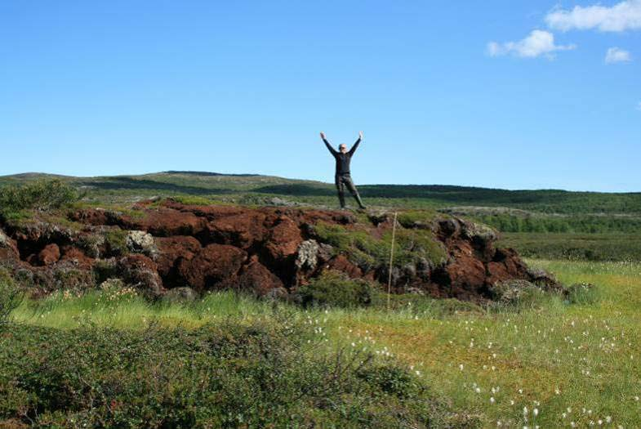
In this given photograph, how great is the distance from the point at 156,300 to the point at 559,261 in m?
18.6

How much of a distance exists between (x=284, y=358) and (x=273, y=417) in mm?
1613

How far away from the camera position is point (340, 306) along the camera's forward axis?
14.9 metres

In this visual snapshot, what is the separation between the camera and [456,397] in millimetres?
9047

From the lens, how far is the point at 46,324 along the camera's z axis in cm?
1160

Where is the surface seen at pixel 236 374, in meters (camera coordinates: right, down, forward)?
(-0.88, 1.68, 7.93)

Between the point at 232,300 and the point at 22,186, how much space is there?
6.27 m

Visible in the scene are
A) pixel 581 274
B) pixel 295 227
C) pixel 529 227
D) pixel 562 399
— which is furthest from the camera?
pixel 529 227

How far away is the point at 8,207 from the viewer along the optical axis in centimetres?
1661

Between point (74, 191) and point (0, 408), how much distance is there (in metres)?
11.0

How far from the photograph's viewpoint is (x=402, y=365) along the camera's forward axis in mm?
9492

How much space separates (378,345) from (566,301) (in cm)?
796

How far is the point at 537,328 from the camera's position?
14109 millimetres

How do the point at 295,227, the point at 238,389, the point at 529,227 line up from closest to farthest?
the point at 238,389 → the point at 295,227 → the point at 529,227

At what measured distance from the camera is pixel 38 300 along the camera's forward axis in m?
13.6

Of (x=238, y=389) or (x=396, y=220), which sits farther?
(x=396, y=220)

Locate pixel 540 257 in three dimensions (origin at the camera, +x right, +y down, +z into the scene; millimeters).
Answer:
(10400, 2049, 35844)

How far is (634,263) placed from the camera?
98.3 feet

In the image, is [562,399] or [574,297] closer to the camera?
[562,399]

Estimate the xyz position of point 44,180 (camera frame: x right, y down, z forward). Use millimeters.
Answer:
(-6494, -788, 17812)

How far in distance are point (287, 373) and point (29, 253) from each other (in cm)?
1033

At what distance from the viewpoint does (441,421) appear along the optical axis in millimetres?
7602

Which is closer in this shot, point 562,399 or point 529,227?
point 562,399
